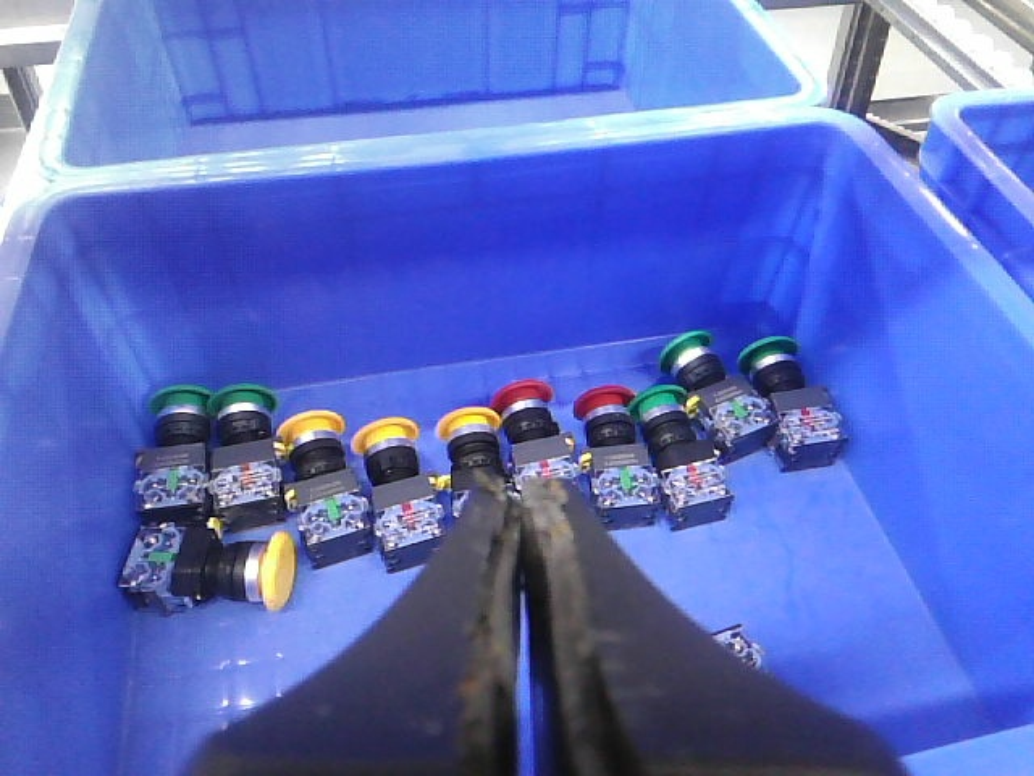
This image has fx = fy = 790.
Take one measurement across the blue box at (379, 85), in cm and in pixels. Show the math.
True size ~ 42.4 cm
Edges: (51, 89), (814, 81)
Size in pixels = sqrt((814 - 51)**2 + (89 - 81)**2) = 763 px
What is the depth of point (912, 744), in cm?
36.6
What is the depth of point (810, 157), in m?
0.440
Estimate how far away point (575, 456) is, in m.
0.448
